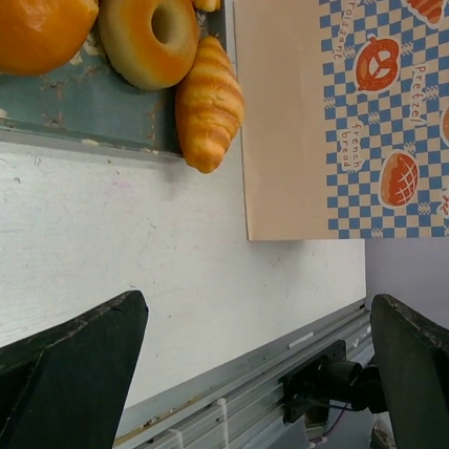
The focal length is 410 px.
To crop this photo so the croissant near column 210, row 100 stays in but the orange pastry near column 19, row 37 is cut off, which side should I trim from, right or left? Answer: left
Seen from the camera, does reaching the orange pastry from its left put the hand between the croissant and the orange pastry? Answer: no
